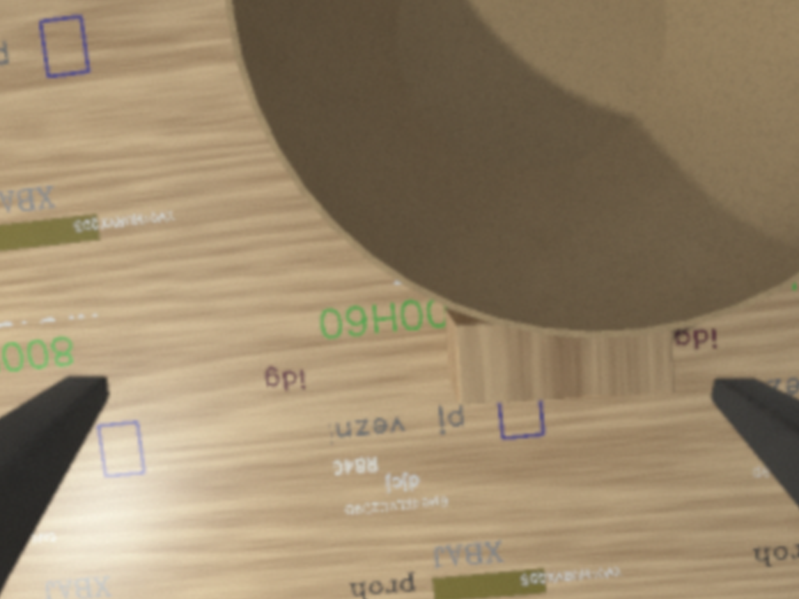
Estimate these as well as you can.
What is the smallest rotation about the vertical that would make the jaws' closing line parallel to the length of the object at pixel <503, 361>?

4 deg

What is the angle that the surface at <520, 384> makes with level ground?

0 deg

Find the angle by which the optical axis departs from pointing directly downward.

10 deg

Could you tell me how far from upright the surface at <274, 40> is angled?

24 deg

